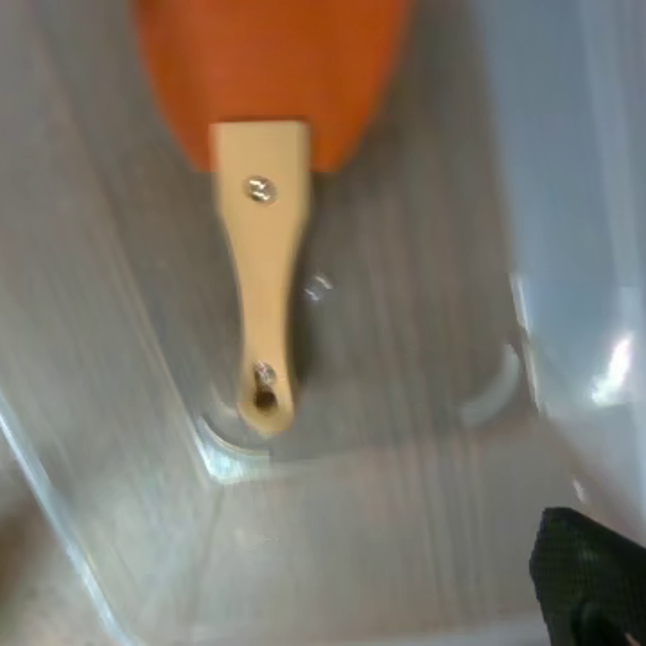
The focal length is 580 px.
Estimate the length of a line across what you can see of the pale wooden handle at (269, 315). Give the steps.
Actual size ≈ 12.9 cm
Edge pixels: (259, 123), (276, 432)
Size in the image = sqrt((276 - 259)^2 + (432 - 123)^2) = 309 px
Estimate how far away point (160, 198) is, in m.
0.25
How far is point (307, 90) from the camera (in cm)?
20.6
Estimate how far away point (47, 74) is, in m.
0.24
